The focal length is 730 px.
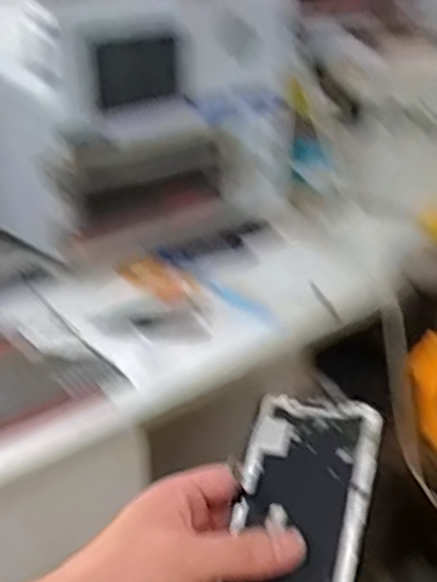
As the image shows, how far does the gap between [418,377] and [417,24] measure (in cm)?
64.0

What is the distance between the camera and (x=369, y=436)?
14.70 inches

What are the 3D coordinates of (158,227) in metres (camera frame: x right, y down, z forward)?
(-0.081, -0.083, 0.982)

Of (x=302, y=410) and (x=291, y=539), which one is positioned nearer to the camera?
(x=291, y=539)

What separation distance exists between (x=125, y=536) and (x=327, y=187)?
0.805 m

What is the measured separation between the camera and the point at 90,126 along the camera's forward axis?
856 millimetres

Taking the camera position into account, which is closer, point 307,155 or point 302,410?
point 302,410

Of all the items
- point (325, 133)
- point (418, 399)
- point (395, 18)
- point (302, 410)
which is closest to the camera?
point (302, 410)

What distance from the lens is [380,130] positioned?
1.067 metres

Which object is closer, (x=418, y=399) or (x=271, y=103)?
(x=418, y=399)

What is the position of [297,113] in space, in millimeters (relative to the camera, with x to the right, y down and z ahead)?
(107, -241, 1040)

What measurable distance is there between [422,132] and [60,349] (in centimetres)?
61.3

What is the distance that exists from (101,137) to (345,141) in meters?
0.385

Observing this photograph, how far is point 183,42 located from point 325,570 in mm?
712

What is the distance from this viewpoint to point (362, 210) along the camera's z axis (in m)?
1.068

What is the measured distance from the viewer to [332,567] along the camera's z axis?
1.159 ft

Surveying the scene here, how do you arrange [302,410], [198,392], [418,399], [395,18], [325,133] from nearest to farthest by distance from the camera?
[302,410] < [198,392] < [418,399] < [325,133] < [395,18]

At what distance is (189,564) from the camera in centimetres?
33.3

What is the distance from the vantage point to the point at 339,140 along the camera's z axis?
106.4cm

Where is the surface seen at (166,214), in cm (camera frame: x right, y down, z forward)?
(-6.9, -9.9, 97.4)

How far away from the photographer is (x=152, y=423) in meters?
0.675

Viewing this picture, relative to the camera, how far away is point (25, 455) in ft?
2.015

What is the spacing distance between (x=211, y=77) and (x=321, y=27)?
0.298 metres
